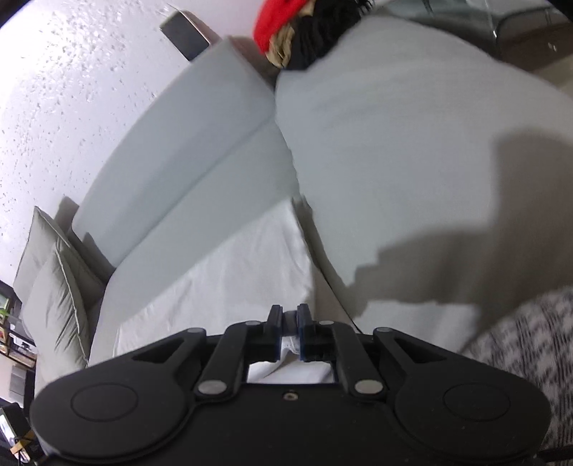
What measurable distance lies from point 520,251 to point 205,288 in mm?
334

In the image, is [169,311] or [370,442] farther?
[169,311]

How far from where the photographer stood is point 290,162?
397mm

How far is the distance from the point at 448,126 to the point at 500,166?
53 millimetres

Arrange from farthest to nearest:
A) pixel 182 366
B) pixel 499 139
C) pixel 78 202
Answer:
1. pixel 78 202
2. pixel 499 139
3. pixel 182 366

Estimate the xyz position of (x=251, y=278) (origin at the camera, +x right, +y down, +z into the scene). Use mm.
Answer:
(-43, 33, 277)

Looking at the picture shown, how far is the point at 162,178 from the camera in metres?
0.62

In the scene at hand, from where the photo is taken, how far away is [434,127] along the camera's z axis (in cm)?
15.8

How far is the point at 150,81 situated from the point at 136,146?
7.76 inches

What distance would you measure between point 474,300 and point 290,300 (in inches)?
5.90

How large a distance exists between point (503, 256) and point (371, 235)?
0.315 feet

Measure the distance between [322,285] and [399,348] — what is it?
0.529 feet

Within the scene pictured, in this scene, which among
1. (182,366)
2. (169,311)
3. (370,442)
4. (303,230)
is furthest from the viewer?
(169,311)

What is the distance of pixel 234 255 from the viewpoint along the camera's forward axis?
32.8cm

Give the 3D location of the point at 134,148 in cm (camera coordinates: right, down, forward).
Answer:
(-42.4, -26.4, 58.6)

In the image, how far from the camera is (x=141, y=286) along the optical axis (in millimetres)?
514

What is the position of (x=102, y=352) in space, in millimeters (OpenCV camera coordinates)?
(-485, 269, 511)

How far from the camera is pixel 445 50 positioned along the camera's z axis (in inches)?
6.68

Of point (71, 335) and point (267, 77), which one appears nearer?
point (267, 77)

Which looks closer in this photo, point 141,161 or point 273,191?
point 273,191

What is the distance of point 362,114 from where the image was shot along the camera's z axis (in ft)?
0.74

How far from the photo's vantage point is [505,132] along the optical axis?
0.367 ft

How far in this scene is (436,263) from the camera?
144mm
